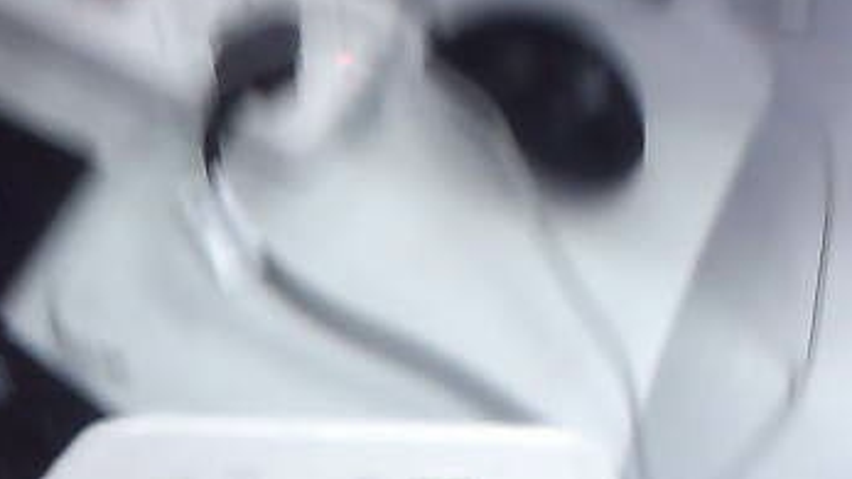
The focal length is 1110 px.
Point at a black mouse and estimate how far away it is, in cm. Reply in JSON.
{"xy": [548, 89], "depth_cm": 46.4}
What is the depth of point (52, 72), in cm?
47.7
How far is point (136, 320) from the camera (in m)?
0.424
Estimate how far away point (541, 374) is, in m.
0.431
